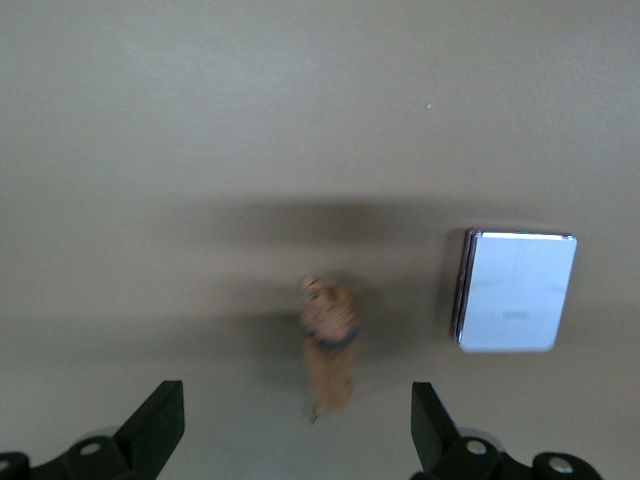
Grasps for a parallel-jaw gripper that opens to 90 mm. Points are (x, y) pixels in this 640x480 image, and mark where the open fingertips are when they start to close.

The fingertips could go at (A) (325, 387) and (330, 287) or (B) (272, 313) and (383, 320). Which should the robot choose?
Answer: B

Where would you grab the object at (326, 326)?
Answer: [[288, 344], [366, 340]]

